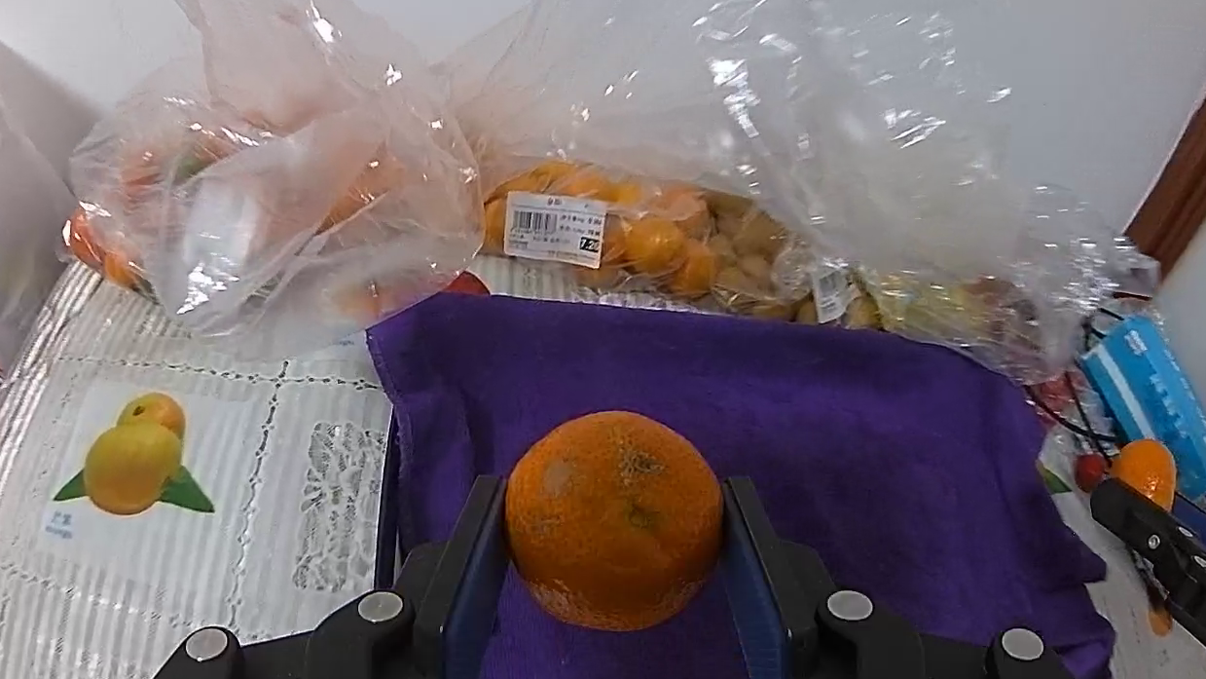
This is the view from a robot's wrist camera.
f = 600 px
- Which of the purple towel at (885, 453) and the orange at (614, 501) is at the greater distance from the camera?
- the purple towel
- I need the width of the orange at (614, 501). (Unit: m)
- 0.039 m
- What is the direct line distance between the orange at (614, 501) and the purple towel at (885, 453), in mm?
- 249 mm
